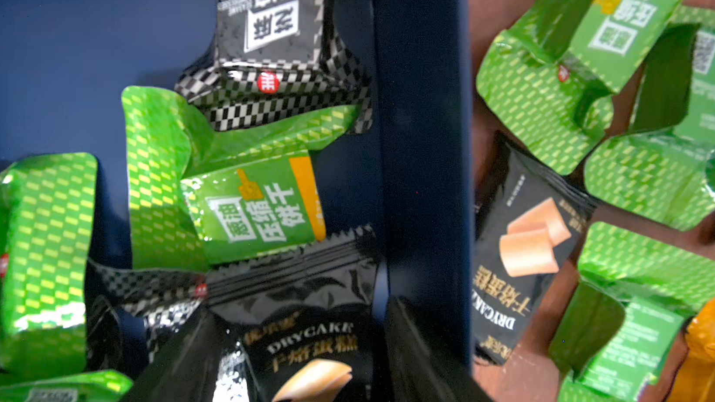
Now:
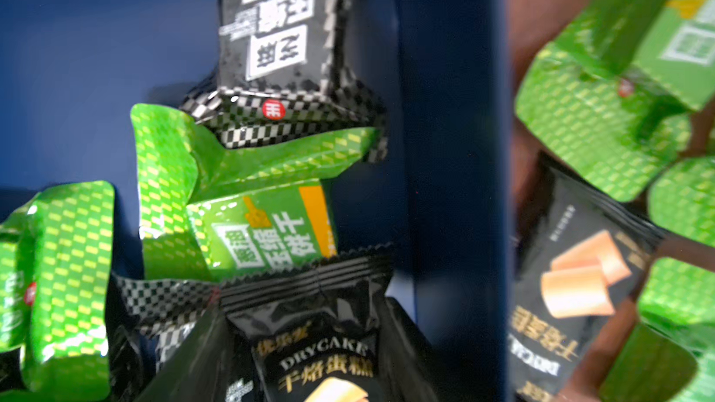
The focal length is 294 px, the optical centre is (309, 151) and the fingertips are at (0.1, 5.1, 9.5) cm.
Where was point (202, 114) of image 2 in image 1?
[199, 89]
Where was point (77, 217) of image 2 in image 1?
[57, 187]
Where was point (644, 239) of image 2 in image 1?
[581, 208]
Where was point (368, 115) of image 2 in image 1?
[355, 84]
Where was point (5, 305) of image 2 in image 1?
out of view
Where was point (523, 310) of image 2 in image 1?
[484, 269]
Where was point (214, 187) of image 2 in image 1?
[206, 164]
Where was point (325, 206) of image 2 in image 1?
[314, 177]
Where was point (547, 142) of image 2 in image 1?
[502, 118]
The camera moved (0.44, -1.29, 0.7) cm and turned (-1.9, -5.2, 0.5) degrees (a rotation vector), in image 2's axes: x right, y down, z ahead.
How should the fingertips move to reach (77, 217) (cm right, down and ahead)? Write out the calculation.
Match in image 1: (57, 187)
Lens distortion: small
Corrected for the turn = (57, 187) rotated by (1.9, 5.2, -0.5) degrees = (101, 177)
Shift in y = 177 - 217 = -40 px
Pixels from centre = 177 - 151 = 26 px
Depth = (focal length · move down - pixels from centre · move ahead) / shift = (294 · (-1.29) - 26 · 0.7) / (-40) = (-379.26 - 18.2) / (-40) = -397.46 / (-40) = 9.9 cm
Right of the camera = (x - centre x) · depth / focal length = (77 - 309) · 9.9 / 294 = -7.8 cm
Down from the camera = (y - centre y) · depth / focal length = (217 - 151) · 9.9 / 294 = 2.2 cm
Offset = (right, down, depth) - fingertips = (-7.8, 2.2, 9.9) - (0.1, 5.1, 9.5) = (-7.9, -2.9, 0.4) cm
Between the fingers? no
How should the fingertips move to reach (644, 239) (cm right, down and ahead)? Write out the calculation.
Match in image 1: (581, 208)
Lens distortion: small
Corrected for the turn = (581, 208) rotated by (1.9, 5.2, -0.5) degrees = (634, 200)
Shift in y = 200 - 239 = -39 px
Pixels from centre = 200 - 151 = 49 px
Depth = (focal length · move down - pixels from centre · move ahead) / shift = (294 · (-1.29) - 49 · 0.7) / (-39) = (-379.26 - 34.3) / (-39) = -413.56 / (-39) = 10.6 cm
Right of the camera ≈ 12.1 cm
Down from the camera ≈ 3.0 cm
Offset = (right, down, depth) - fingertips = (12.1, 3.0, 10.6) - (0.1, 5.1, 9.5) = (12.0, -2.1, 1.1) cm
Between the fingers? no
